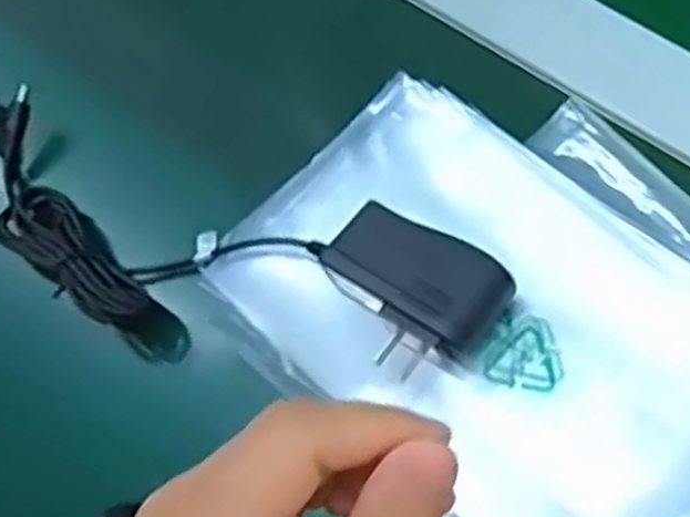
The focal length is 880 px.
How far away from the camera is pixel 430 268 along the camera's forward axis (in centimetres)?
36.6

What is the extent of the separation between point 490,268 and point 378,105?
11.6cm

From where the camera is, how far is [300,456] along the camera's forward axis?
19.9 centimetres

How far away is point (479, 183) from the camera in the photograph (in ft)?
1.326

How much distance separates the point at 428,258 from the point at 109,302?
14.0 cm

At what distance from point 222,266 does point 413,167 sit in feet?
0.315

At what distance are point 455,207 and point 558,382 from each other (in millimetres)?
96

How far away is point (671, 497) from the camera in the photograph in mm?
319

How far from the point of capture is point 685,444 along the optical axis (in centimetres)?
32.7

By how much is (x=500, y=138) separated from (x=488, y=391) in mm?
123

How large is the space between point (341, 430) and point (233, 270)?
8.90 inches

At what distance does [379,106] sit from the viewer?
1.437 feet

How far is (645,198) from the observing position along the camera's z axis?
0.383 meters

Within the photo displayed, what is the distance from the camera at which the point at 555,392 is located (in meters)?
0.353

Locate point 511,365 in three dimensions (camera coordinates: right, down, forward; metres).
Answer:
(0.070, 0.045, 0.361)

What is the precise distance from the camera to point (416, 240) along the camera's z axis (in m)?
0.370

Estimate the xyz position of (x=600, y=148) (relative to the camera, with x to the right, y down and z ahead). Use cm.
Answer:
(11.8, -5.1, 39.9)

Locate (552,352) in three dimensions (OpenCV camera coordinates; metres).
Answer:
(0.087, 0.039, 0.359)
